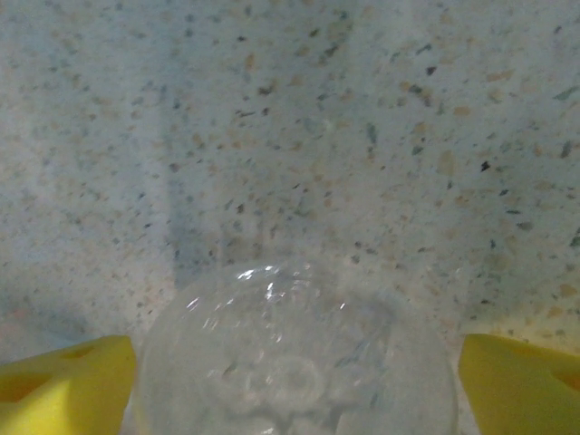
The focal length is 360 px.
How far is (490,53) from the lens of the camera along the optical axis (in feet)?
0.203

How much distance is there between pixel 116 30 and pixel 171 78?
0.019 metres

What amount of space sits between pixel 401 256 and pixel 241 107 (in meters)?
0.054

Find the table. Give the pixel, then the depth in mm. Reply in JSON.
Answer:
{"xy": [363, 136], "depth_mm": 78}

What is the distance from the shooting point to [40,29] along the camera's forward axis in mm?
103

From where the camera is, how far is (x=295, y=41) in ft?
0.245

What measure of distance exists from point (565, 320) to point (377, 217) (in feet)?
0.155

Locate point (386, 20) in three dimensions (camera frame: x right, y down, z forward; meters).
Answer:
(0.018, -0.038, 0.066)

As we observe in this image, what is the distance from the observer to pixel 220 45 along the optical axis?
8.2 cm

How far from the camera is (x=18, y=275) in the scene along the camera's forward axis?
194 millimetres

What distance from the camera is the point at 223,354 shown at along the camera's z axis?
0.121 m

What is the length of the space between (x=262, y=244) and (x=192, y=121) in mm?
40

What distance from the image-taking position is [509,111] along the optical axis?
6.5 centimetres

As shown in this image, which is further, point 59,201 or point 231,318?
point 59,201

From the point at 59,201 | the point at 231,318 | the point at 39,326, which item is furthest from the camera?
the point at 39,326

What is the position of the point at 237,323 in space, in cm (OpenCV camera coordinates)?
(-1.8, 3.4, 11.9)

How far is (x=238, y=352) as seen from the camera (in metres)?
0.120

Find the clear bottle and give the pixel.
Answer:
[294,362]

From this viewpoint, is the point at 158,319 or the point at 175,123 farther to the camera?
the point at 158,319
